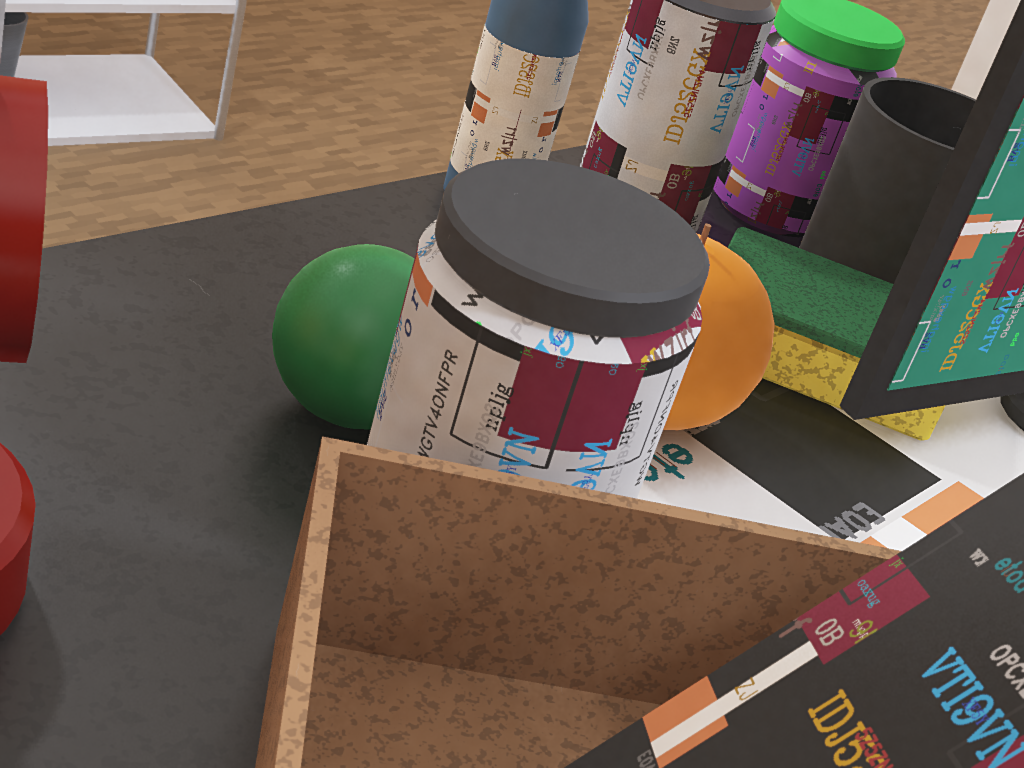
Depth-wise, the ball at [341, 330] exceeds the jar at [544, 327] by 10 cm.
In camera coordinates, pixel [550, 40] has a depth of 70 cm.
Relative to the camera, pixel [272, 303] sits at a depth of 64 cm.
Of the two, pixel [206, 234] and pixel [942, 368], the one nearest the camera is pixel [942, 368].
